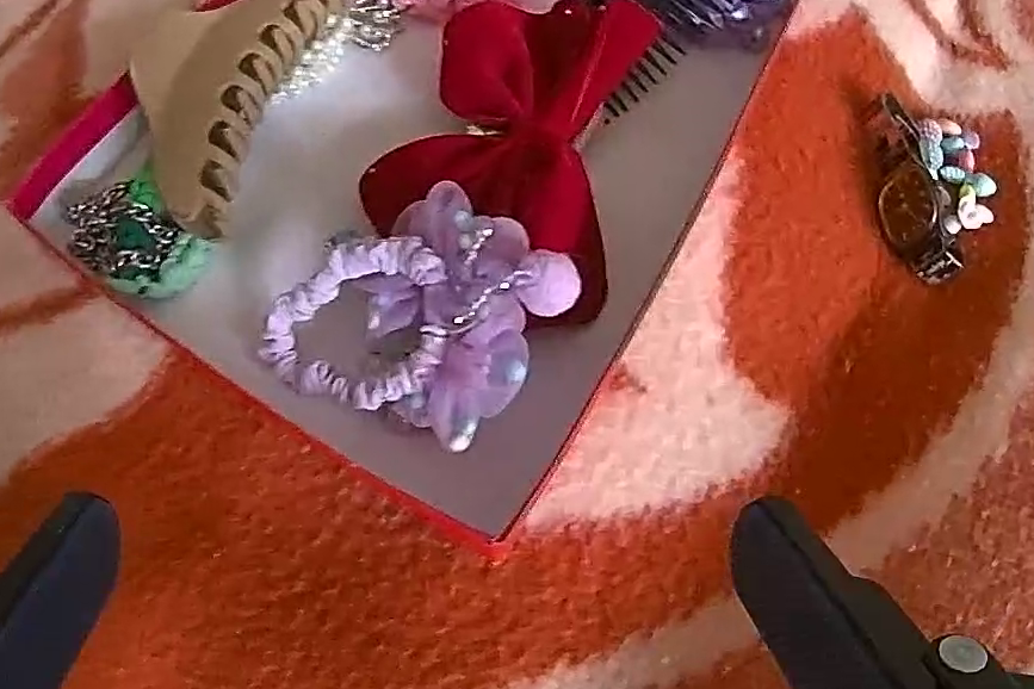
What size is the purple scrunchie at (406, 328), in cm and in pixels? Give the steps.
Actual span ≈ 6.3 cm
Opposite edges: (356, 411), (480, 214)
Apparent span = sqrt((480 - 356)^2 + (411 - 214)^2) = 233 px
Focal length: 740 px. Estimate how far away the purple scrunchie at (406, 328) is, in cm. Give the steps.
Distance from the camera = focal length * actual span / apparent span = 740 * 6.3 / 233 = 20.0 cm
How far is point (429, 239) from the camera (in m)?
0.197
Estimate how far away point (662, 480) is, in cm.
19.5
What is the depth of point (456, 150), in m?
0.238
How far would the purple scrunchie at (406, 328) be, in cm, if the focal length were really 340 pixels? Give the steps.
Distance from the camera = focal length * actual span / apparent span = 340 * 6.3 / 233 = 9.2 cm
